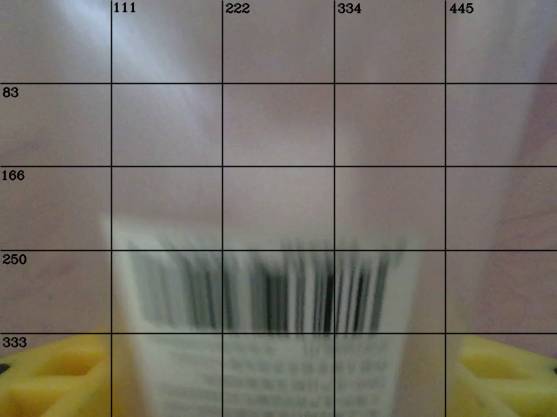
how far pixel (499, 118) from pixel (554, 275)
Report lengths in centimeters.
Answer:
8.2cm
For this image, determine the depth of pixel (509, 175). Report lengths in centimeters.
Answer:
15.9cm
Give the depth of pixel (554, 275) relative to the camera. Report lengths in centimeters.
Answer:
16.3cm
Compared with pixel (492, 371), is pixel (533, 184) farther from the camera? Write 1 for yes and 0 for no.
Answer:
1
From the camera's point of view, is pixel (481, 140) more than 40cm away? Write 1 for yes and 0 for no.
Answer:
0
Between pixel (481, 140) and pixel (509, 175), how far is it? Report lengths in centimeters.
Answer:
2.4cm
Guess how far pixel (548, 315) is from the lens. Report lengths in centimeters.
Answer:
16.4cm
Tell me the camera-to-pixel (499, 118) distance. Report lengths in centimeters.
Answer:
14.9cm
